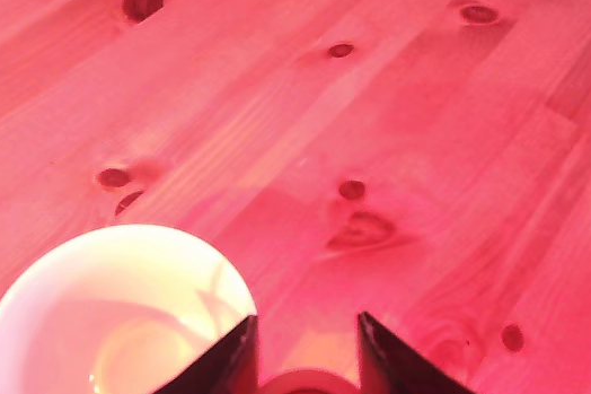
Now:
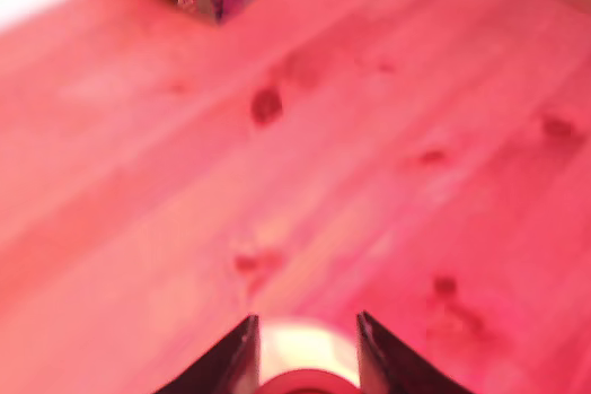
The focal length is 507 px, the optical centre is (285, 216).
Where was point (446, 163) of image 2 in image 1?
[355, 56]
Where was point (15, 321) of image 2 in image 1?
out of view
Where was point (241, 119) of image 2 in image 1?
[112, 13]
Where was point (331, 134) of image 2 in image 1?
[221, 28]
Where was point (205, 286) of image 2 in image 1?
[63, 207]
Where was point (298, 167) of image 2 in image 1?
[181, 66]
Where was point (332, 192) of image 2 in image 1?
[222, 93]
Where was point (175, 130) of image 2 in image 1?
[28, 28]
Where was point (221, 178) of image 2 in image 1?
[85, 82]
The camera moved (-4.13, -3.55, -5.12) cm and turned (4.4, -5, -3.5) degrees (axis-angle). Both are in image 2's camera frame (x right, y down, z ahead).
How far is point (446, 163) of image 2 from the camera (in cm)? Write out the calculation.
In image 1: (355, 56)
Lens distortion: small
Without the rotation = (355, 56) rotated by (-4.4, 5, 3.5) degrees = (407, 101)
Disparity in y = 101 - 163 = -62 px
Pixels from centre = 101 - 216 = -115 px
Depth = (focal length * move down - pixels from centre * move ahead) / disparity = (507 * (-3.55) - (-115) * (-5.12)) / (-62) = (-1799.85 - 588.8) / (-62) = -2388.65 / (-62) = 38.5 cm
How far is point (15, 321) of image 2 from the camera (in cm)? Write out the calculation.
In image 1: out of view, so can't triangulate
Estimated depth: about 31.2 cm
